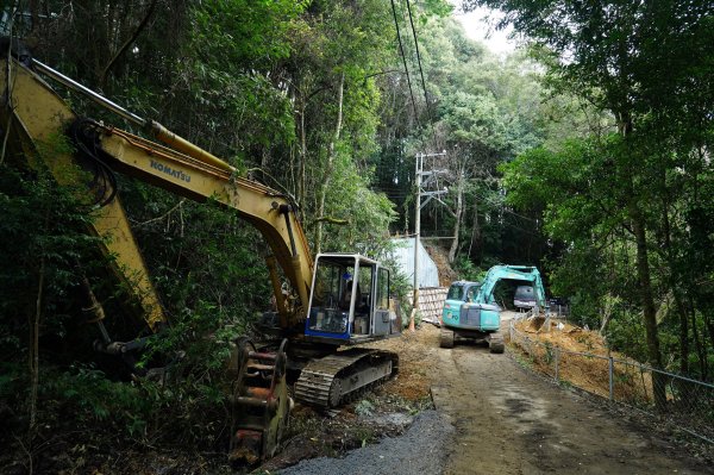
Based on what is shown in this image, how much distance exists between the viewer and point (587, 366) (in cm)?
1303

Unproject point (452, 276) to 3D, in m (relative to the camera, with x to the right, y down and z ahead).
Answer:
(6.35, 2.60, 29.58)

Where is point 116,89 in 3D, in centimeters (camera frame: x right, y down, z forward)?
(-339, -208, 628)

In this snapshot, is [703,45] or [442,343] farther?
[442,343]

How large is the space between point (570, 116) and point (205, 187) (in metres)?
15.0

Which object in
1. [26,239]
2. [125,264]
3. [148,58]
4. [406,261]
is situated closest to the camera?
[26,239]

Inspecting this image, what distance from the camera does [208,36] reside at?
7.40 meters

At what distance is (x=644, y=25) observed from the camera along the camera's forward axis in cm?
578

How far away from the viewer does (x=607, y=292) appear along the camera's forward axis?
33.7 ft

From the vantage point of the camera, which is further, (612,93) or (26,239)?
(612,93)

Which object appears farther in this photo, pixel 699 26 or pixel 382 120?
pixel 382 120

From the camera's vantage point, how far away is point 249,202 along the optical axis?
583cm

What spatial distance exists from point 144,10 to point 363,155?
10.2 m

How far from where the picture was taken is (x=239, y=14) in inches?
316

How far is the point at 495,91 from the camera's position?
31.1 metres

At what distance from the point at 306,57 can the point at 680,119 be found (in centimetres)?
828

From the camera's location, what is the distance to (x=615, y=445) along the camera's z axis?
5578mm

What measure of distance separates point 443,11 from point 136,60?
9.59m

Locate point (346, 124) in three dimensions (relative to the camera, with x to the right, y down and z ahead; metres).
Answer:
(-0.31, -3.48, 13.73)

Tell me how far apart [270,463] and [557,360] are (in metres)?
7.68

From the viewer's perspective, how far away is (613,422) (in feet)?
21.6

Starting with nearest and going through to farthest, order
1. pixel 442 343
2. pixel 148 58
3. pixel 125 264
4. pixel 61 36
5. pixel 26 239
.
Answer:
1. pixel 26 239
2. pixel 125 264
3. pixel 61 36
4. pixel 148 58
5. pixel 442 343

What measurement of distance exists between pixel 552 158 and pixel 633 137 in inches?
74.5
